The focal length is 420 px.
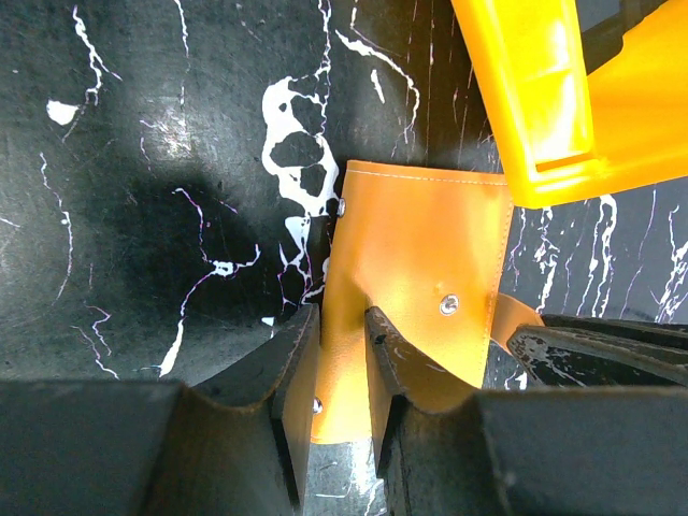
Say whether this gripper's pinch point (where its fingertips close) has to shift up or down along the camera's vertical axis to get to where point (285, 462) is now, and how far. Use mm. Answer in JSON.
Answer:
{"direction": "down", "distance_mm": 19}

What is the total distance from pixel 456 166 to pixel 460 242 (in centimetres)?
3.1

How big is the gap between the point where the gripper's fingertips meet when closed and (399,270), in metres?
0.03

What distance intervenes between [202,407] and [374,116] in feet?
0.40

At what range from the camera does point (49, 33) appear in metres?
0.09

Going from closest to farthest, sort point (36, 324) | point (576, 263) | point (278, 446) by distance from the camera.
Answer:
point (278, 446) → point (36, 324) → point (576, 263)

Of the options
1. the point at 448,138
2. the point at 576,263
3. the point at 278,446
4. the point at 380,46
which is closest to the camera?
the point at 278,446

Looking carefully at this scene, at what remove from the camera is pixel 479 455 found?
0.128 feet

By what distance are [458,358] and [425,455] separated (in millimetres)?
130

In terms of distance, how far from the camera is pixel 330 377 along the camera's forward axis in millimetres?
153

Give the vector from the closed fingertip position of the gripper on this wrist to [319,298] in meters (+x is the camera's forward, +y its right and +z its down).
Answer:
(0.003, -0.007, -0.006)

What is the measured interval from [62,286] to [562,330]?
6.17 inches

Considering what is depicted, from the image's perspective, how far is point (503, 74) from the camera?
122 mm

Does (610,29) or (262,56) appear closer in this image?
(262,56)

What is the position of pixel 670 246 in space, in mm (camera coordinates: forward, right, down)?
(283, 222, -10)

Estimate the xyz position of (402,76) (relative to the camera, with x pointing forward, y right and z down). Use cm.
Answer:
(14.2, 1.9, -6.3)

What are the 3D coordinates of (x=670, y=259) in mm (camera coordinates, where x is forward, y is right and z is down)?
(289, 227, -2)

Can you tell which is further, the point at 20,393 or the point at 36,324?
the point at 36,324

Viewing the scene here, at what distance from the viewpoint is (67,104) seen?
0.10 metres

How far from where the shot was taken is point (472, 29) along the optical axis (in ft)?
0.38

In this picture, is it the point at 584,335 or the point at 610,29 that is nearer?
the point at 584,335

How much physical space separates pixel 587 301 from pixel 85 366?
0.26m

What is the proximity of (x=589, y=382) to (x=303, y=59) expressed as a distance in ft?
0.44

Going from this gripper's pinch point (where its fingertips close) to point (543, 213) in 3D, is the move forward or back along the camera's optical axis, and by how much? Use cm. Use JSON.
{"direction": "forward", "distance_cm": 5.3}

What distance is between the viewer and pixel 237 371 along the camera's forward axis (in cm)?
8.7

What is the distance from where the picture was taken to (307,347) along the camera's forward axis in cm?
11.5

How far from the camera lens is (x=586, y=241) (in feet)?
0.75
